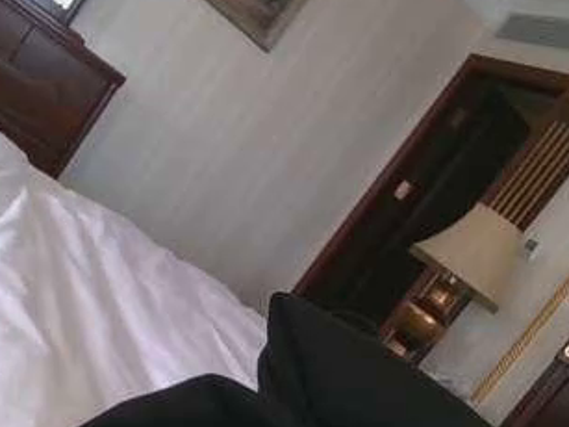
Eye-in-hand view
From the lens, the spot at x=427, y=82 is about 4.162 m away.
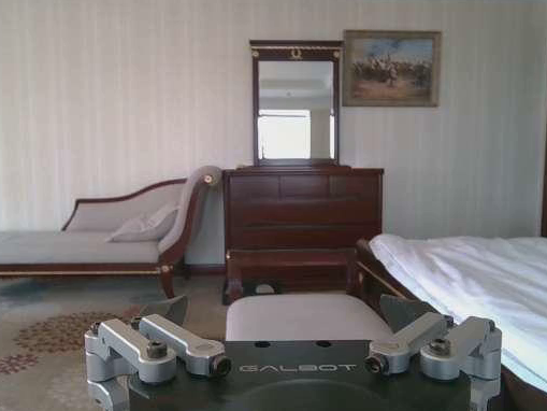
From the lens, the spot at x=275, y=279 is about 3.038 m away.
